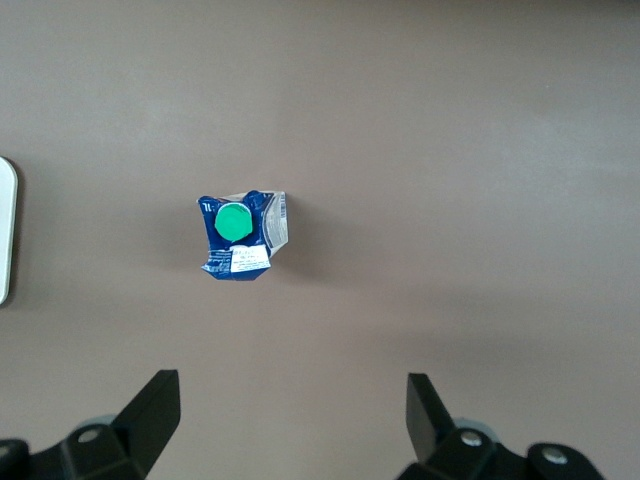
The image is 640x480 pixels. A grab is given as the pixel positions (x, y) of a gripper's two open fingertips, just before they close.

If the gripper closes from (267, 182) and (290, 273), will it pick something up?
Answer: No

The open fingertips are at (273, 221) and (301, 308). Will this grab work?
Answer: No

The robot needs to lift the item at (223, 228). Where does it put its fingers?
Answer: [[202, 239], [279, 233]]

